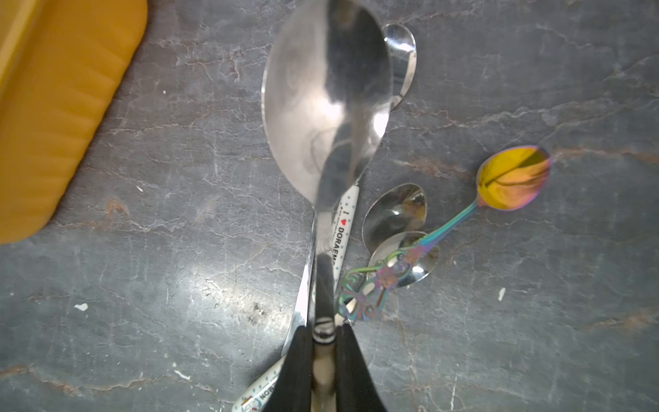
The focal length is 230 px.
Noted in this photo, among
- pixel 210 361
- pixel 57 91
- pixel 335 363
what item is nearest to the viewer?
pixel 335 363

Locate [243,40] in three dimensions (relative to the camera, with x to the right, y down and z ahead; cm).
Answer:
(-5.8, -11.2, 16.8)

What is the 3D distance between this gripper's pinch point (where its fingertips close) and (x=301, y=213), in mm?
89

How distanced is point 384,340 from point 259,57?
212 mm

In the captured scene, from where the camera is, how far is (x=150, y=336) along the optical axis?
7.25 inches

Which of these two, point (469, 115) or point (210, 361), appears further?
point (210, 361)

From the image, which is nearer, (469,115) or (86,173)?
(469,115)

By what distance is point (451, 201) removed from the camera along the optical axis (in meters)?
0.16

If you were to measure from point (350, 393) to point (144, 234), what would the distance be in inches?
7.55

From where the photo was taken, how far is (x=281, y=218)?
0.17 metres

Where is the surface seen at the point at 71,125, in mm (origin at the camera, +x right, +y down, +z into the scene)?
(-172, -51, 157)

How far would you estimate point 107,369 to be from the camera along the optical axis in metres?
0.19

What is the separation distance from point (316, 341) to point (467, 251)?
131 mm

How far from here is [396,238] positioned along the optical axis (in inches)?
6.46

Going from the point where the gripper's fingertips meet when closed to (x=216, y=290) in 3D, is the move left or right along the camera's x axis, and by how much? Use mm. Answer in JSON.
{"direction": "left", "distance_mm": 83}

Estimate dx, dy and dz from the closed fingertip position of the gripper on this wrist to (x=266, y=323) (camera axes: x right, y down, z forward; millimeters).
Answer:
(-44, 33, 80)

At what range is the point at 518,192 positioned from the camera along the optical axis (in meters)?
0.14

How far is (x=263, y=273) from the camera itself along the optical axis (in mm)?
174

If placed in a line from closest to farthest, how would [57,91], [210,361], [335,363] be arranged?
1. [335,363]
2. [57,91]
3. [210,361]

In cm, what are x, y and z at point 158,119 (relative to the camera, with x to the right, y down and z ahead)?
(-12.6, -6.1, 17.6)

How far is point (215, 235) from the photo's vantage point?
6.94 inches

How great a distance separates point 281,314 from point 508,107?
209mm

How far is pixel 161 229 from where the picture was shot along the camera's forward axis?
0.18 meters

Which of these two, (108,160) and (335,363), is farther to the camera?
(108,160)

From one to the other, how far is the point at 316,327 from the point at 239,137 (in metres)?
0.14

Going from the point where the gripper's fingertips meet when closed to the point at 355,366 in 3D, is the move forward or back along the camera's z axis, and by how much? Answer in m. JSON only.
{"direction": "back", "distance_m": 0.025}

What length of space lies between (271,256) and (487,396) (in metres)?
0.18
